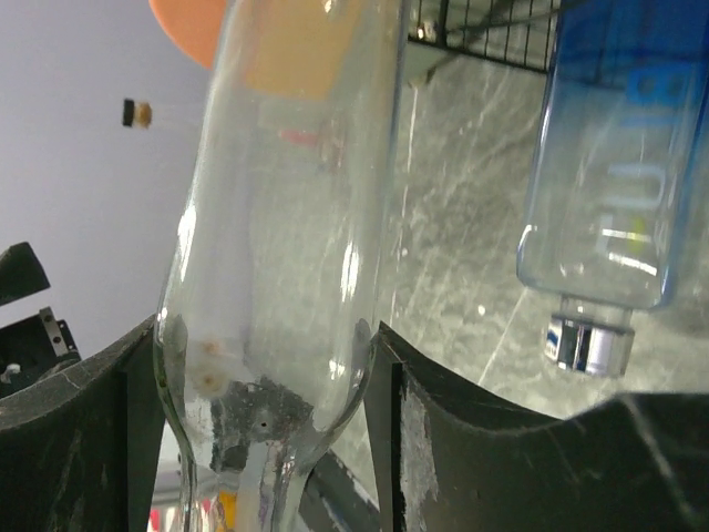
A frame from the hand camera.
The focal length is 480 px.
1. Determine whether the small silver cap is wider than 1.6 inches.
No
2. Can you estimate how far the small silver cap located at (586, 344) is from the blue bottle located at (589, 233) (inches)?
1.9
